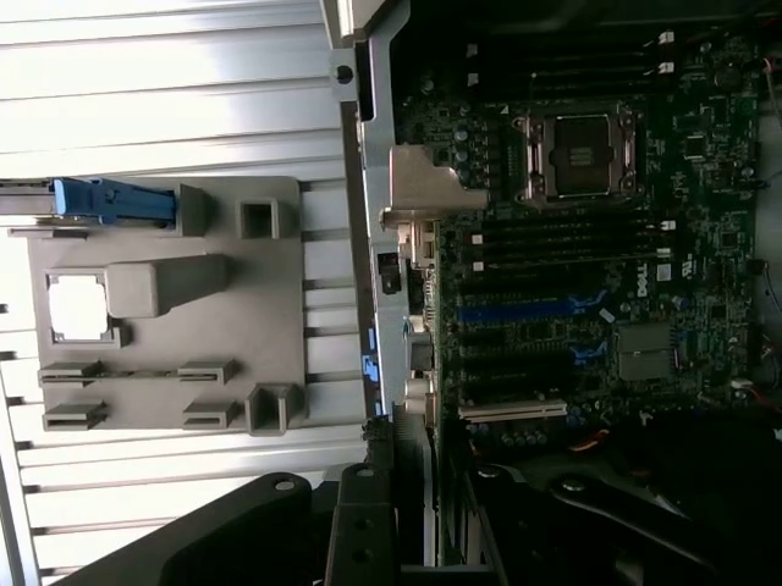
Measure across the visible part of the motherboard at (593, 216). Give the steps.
Real size ≈ 26.3 cm
Endpoints: (577, 96), (621, 421)
Size in the image = √((621 - 577)² + (421 - 96)²) = 328 px
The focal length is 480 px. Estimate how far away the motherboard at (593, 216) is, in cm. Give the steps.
Distance from the camera = focal length × real size / size in the image = 480 × 26.3 / 328 = 38.5 cm
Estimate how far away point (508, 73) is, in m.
0.35
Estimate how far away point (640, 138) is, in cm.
36.7
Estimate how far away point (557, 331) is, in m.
0.39
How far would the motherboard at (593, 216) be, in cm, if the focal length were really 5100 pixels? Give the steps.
Distance from the camera = focal length × real size / size in the image = 5100 × 26.3 / 328 = 408.9 cm
